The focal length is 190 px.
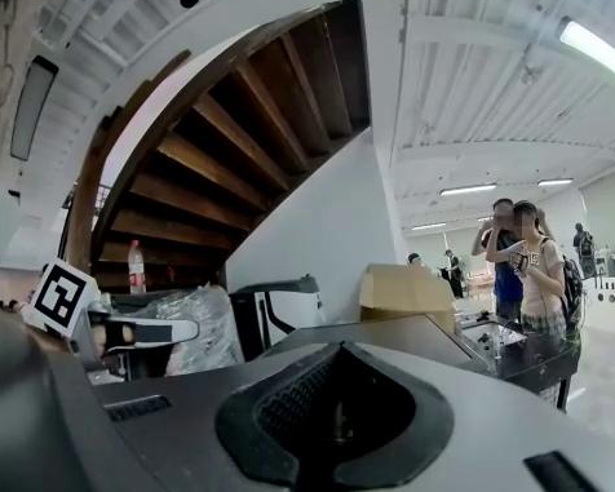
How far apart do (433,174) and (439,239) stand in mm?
2208

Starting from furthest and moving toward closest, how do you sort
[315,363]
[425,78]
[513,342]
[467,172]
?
[467,172], [425,78], [513,342], [315,363]

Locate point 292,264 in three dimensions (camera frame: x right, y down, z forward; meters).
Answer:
(-0.138, 0.165, 1.799)

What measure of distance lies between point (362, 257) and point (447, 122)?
185.1 centimetres

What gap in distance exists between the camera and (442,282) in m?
0.993

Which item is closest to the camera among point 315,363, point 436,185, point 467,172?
point 315,363

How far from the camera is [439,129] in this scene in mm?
1774

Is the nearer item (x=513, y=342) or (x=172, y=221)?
(x=513, y=342)

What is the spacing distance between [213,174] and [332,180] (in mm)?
1037

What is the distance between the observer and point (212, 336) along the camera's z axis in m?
0.728

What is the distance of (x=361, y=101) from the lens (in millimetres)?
1449

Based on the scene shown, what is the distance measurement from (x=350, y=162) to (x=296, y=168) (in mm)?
525

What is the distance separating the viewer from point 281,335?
1224 mm

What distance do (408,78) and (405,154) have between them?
108.8cm

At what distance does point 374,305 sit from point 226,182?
125.9 centimetres

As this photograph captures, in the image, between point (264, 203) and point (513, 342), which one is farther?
point (264, 203)

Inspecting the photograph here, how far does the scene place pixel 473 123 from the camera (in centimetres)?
154.8

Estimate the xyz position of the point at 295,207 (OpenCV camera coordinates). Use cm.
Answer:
(-12.0, -36.7, 184.8)

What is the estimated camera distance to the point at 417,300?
94.0 cm

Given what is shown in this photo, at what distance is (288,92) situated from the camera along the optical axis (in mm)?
1064

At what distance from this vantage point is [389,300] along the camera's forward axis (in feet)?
3.249

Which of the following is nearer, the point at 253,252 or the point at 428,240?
the point at 253,252

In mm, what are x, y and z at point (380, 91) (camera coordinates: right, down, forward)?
(493, -1162, 1160)
